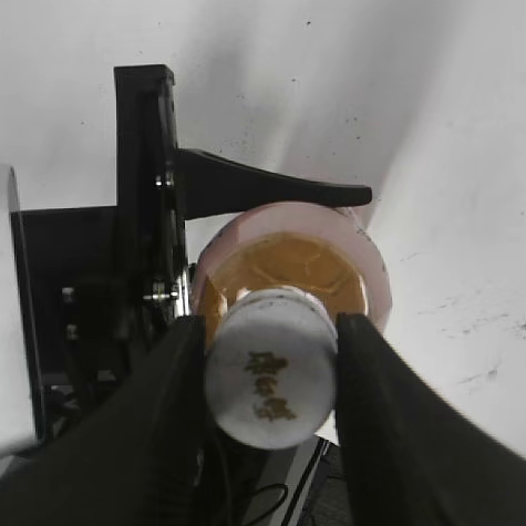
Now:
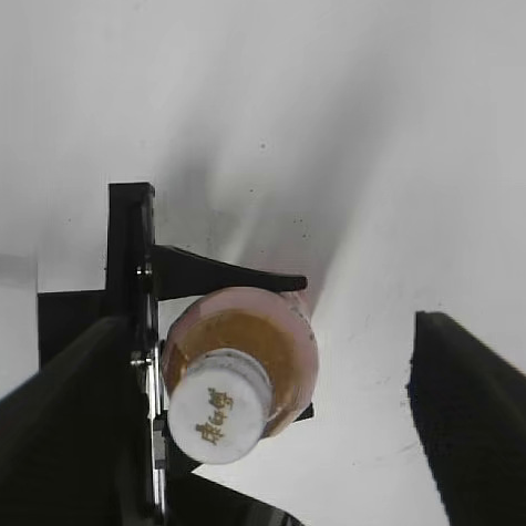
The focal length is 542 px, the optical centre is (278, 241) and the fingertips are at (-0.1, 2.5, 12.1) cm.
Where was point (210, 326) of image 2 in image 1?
[254, 254]
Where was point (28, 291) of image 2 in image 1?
out of view
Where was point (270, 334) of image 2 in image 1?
[332, 268]
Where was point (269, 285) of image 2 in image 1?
[324, 198]
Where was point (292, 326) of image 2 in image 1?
[360, 253]
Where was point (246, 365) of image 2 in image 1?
[303, 310]
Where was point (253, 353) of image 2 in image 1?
[310, 292]
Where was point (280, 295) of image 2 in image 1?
[339, 211]
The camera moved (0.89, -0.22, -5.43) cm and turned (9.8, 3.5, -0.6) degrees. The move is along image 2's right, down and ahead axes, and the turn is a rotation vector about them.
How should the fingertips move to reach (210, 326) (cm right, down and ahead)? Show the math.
Same point in image 1: (254, 254)
Lens distortion: small
Corrected for the turn = (254, 254) rotated by (-9.8, -3.5, 0.6) degrees = (219, 348)
Disparity in y = 348 - 326 = 22 px
Pixels from centre = 348 - 241 = 107 px
Depth = (focal length * move down - pixels from centre * move ahead) / disparity = (542 * (-0.22) - 107 * (-5.43)) / 22 = (-119.24 - (-581.01)) / 22 = 461.77 / 22 = 21.0 cm
Right of the camera = (x - centre x) * depth / focal length = (210 - 278) * 21.0 / 542 = -2.6 cm
Down from the camera = (y - centre y) * depth / focal length = (326 - 241) * 21.0 / 542 = 3.3 cm
From the fingertips = (right, down, depth) - fingertips = (-2.6, 3.3, 21.0) - (-0.1, 2.5, 12.1) = (-2.5, 0.8, 8.9) cm
Between the fingers? no
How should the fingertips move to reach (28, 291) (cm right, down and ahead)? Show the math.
Same point in image 1: out of view, so can't triangulate
Estimated depth ~ 17.0 cm
Right of the camera = (x - centre x) * depth / focal length = (28 - 278) * 17.0 / 542 = -7.8 cm
Down from the camera = (y - centre y) * depth / focal length = (291 - 241) * 17.0 / 542 = 1.6 cm
From the fingertips = (right, down, depth) - fingertips = (-7.8, 1.6, 17.0) - (-0.1, 2.5, 12.1) = (-7.7, -0.9, 4.9) cm
Between the fingers? no
